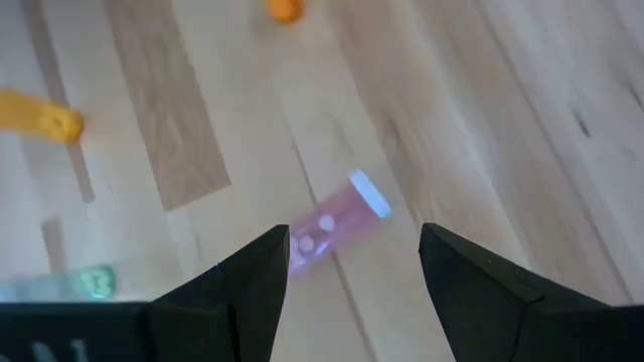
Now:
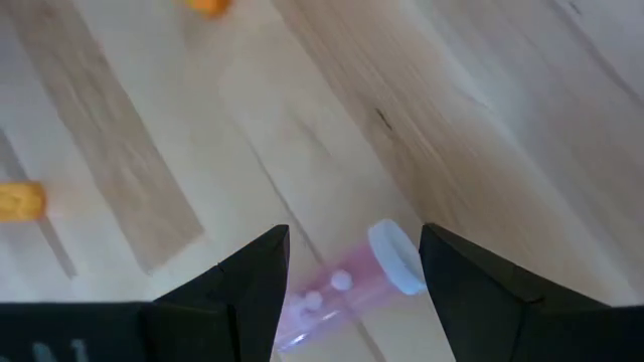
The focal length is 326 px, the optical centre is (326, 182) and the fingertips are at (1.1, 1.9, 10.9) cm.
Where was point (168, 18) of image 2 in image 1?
[245, 16]
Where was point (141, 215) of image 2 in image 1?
[174, 161]
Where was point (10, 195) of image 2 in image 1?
[53, 116]
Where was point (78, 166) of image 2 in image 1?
[125, 108]
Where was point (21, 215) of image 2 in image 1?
[56, 136]
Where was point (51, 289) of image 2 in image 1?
[66, 208]
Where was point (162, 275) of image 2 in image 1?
[181, 213]
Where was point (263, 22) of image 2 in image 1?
[321, 36]
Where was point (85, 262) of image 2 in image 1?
[106, 190]
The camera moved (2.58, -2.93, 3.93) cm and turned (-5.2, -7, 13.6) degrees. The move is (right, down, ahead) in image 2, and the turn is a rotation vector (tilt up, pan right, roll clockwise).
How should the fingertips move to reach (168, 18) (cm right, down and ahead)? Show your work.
Same point in image 1: (245, 16)
Lens distortion: small
Corrected for the turn = (245, 16) rotated by (5.2, 7, -13.6) degrees = (242, 3)
Shift in x = 242 - 168 = 74 px
Pixels from centre = 242 - 326 = -84 px
Depth = (focal length · move right - pixels from centre · move ahead) / shift = (326 · 2.58 - (-84) · 3.93) / 74 = (841.08 - (-330.12)) / 74 = 1171.2 / 74 = 15.8 cm
Right of the camera ≈ -7.8 cm
Down from the camera ≈ -8.0 cm
Offset = (right, down, depth) - fingertips = (-7.8, -8.0, 15.8) - (1.1, 1.9, 10.9) = (-8.9, -9.9, 4.9) cm
Is that point where the fingertips would close? no
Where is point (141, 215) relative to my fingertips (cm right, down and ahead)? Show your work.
Same point in image 1: (174, 161)
Lens distortion: small
Corrected for the turn = (174, 161) rotated by (5.2, 7, -13.6) degrees = (215, 163)
Shift in x = 215 - 141 = 74 px
Pixels from centre = 215 - 326 = -111 px
Depth = (focal length · move right - pixels from centre · move ahead) / shift = (326 · 2.58 - (-111) · 3.93) / 74 = (841.08 - (-436.23)) / 74 = 1277.31 / 74 = 17.3 cm
Right of the camera = (x - centre x) · depth / focal length = (141 - 326) · 17.3 / 326 = -9.8 cm
Down from the camera = (y - centre y) · depth / focal length = (215 - 182) · 17.3 / 326 = 1.8 cm
Offset = (right, down, depth) - fingertips = (-9.8, 1.8, 17.3) - (1.1, 1.9, 10.9) = (-10.9, -0.1, 6.4) cm
Is that point where the fingertips would close? no
